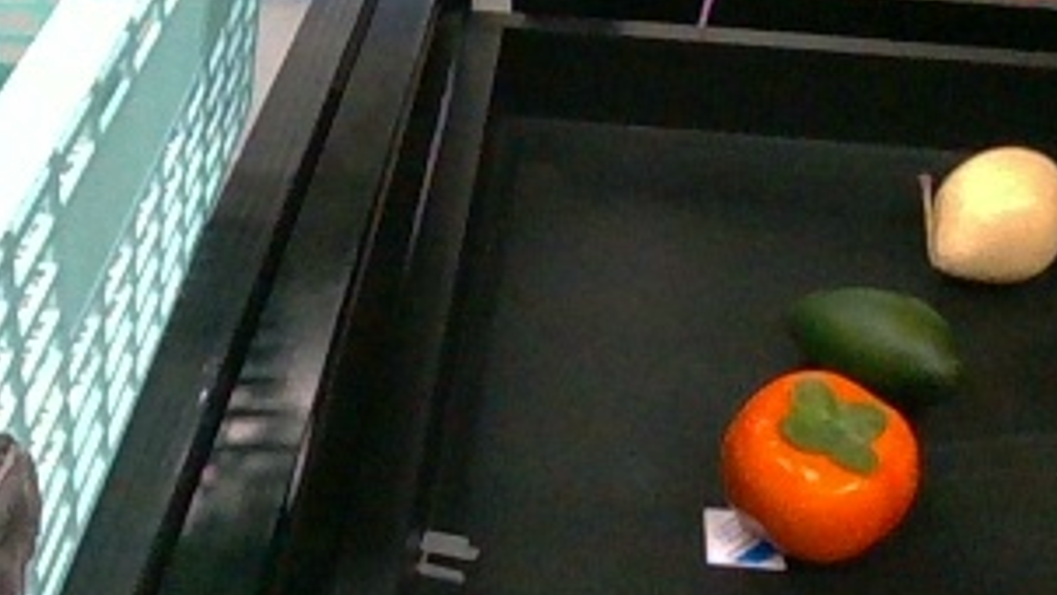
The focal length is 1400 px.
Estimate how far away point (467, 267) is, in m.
0.78
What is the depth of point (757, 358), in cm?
76.0
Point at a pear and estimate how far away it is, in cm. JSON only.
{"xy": [1002, 211], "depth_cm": 79.6}
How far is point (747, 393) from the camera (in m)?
0.73
